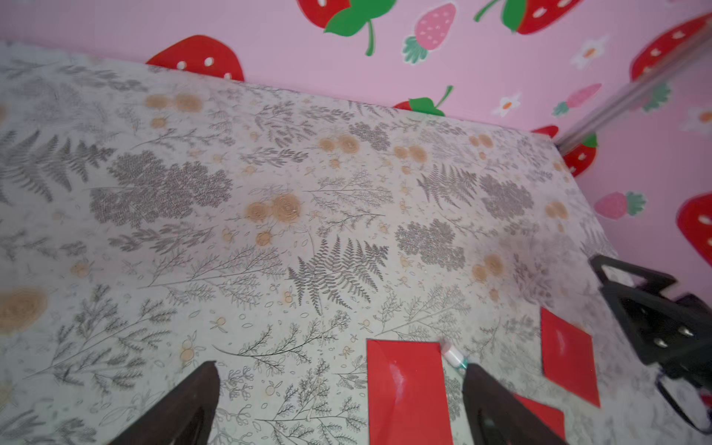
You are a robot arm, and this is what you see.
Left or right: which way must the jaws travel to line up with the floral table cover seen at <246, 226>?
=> left
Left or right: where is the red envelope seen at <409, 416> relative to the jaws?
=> right
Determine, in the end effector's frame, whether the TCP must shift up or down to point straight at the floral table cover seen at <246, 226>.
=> down
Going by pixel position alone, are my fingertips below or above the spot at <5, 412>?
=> above
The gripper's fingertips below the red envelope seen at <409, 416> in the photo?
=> no
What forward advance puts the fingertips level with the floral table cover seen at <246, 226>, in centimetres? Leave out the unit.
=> 23.6
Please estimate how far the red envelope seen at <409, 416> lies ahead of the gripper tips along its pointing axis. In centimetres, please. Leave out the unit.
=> 10.8
